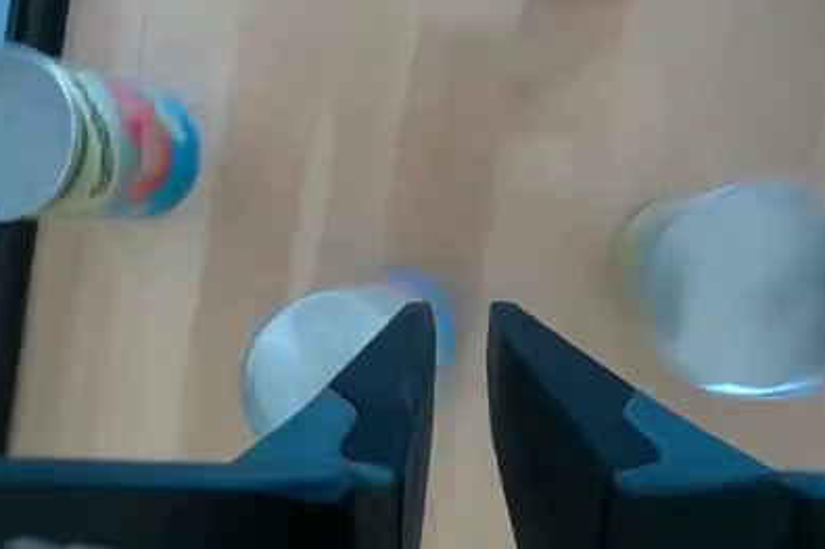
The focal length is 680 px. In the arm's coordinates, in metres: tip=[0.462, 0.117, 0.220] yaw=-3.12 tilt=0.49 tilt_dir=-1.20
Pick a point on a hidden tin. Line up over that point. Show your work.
Hidden tin: at (297, 364)
Going straight down, the gripper lands at: (501, 302)
Gap right in the image ≈ -0.068 m
Gap up in the image ≈ -0.020 m
Image right, in the arm's axes = (cos(yaw), sin(yaw)) = (cos(-3.12), sin(-3.12)) = (-1.000, -0.022)
Image up, in the arm's axes = (-sin(yaw), cos(yaw)) = (0.022, -1.000)
Move = gap right × image right + gap up × image up = -0.068 × (-1.000, -0.022) + (-0.020) × (0.022, -1.000) = (0.068, 0.021) m
Target = tip + move = (0.462, 0.117) + (0.068, 0.021) = (0.530, 0.138) m
Distance to move = √(0.068² + 0.021²) = 0.071 m
Lined up to begin with (within 0.02 m)? 0.071 ≥ 0.02, so no
